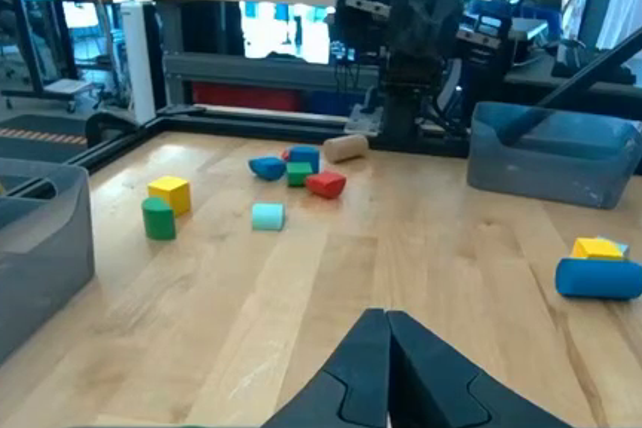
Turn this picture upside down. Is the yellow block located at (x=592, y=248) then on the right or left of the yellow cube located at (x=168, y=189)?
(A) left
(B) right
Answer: A
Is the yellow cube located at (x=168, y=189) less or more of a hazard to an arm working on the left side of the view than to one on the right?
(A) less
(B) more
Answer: B
